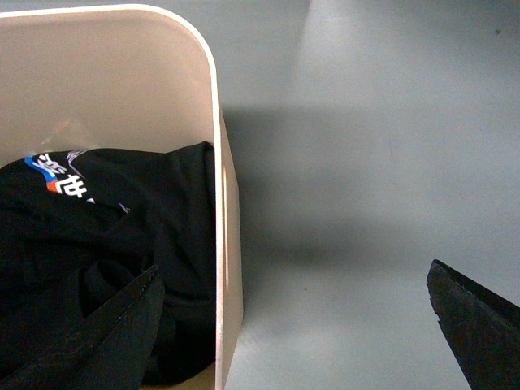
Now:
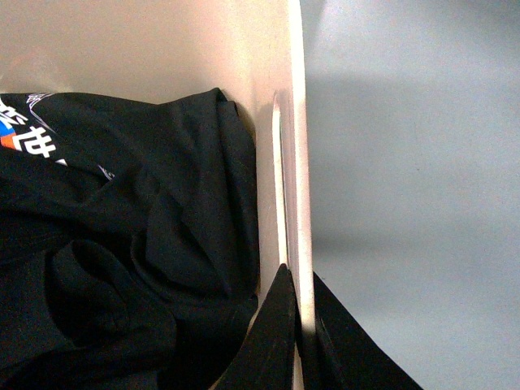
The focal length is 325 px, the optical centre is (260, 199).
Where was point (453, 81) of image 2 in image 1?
[444, 98]
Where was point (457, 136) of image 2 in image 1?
[448, 150]
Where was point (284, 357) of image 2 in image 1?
on the gripper
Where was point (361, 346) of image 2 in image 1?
on the gripper
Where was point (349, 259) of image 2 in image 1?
[345, 272]
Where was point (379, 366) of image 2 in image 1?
on the gripper
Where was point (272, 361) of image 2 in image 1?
on the gripper
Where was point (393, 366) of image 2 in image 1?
on the gripper
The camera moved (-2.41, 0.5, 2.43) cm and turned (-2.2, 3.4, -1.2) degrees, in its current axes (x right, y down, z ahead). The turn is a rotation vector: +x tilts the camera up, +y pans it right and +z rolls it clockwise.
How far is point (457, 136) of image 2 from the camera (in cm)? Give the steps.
Match in image 1: (448, 150)
Lens distortion: small
With the camera's turn undone = (448, 150) rotated by (2.2, -3.4, 1.2) degrees = (425, 143)
Parallax in x = 425 − 457 = -32 px
Pixels from centre = 425 − 260 = 165 px
Depth = (focal length × move right − pixels from centre × move ahead) / parallax = (325 × (-2.41) − 165 × 2.43) / (-32) = (-783.25 − 400.95) / (-32) = -1184.2 / (-32) = 37.0 cm
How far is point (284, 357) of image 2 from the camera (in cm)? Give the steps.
Match in image 1: it moves with the camera, so can't triangulate
Estimated depth ≈ 6.4 cm
